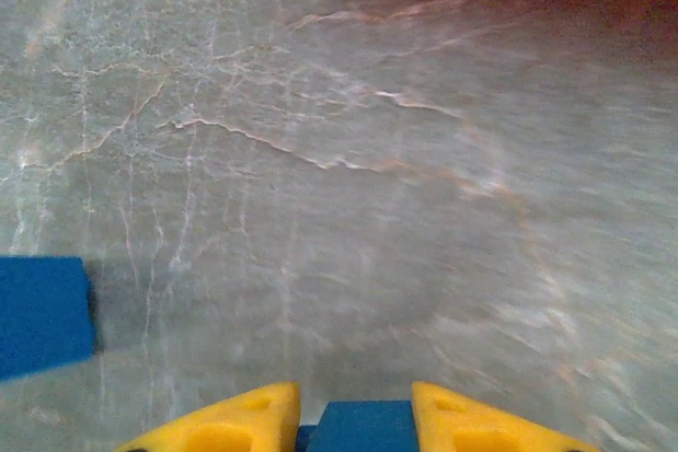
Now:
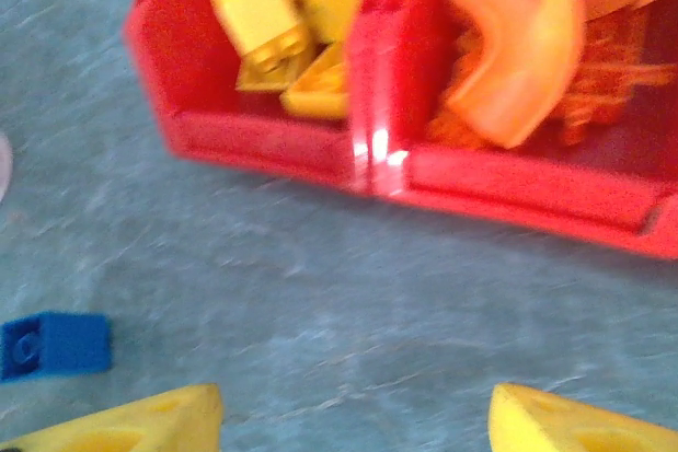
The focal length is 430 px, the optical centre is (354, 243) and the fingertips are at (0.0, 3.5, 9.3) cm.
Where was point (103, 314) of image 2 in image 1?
[75, 256]
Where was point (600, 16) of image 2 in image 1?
out of view
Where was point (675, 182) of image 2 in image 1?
out of view
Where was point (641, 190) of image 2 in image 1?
out of view
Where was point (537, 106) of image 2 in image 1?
out of view
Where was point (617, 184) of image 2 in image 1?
out of view
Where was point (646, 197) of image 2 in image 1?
out of view
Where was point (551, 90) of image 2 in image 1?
out of view
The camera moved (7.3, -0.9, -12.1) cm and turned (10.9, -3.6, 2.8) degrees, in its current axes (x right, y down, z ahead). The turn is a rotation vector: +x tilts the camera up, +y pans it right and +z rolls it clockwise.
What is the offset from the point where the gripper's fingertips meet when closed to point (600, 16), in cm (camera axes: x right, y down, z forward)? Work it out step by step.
In image 1: out of view, so can't triangulate
Depth ~ 17.4 cm
Right of the camera ~ 10.1 cm
Down from the camera ~ -9.3 cm
From the fingertips = (right, down, depth) - fingertips = (10.1, -9.3, 17.4) - (0.0, 3.5, 9.3) = (10.1, -12.8, 8.1) cm
Between the fingers? no
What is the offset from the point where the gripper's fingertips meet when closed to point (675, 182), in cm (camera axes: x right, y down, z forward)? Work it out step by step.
In image 1: out of view, so can't triangulate
Depth ~ 14.2 cm
Right of the camera = (x - centre x) * depth / focal length = (675 - 354) * 14.2 / 430 = 10.6 cm
Down from the camera = (y - centre y) * depth / focal length = (182 - 243) * 14.2 / 430 = -2.0 cm
From the fingertips = (right, down, depth) - fingertips = (10.6, -2.0, 14.2) - (0.0, 3.5, 9.3) = (10.6, -5.5, 4.9) cm
Between the fingers? no
